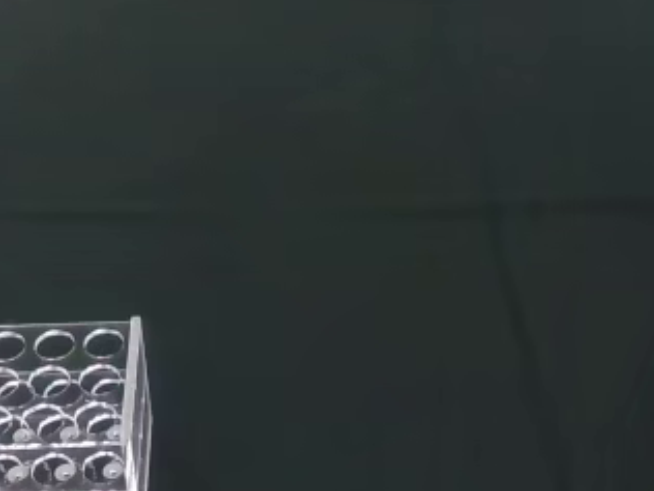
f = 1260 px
Prompt: At what distance from the camera does pixel [201, 212] appear (cm)? Just the number.
Response: 80.7

Prompt: Taking depth into account, what's the distance between pixel [201, 189] and pixel [615, 342] (cm)? Just the number.
Response: 28.2

Prompt: Give the depth of pixel [201, 189] relative to the camera. Answer in cm. Just the number.
Response: 82.6

Prompt: What's the distance from my viewpoint to pixel [94, 112] (cm)? Just the number.
Response: 89.3

Prompt: Depth of pixel [615, 342] from the viewer (cm)? Just the number.
Response: 72.3

Prompt: Say whether pixel [259, 152] sits closer to the lens than pixel [472, 324] does.
Response: No.

Prompt: the depth at pixel [466, 235] (cm)? Just the number.
Response: 79.5

Prompt: What distance is there between pixel [466, 235] and pixel [201, 212] (cm)? Just the number.
Response: 16.9

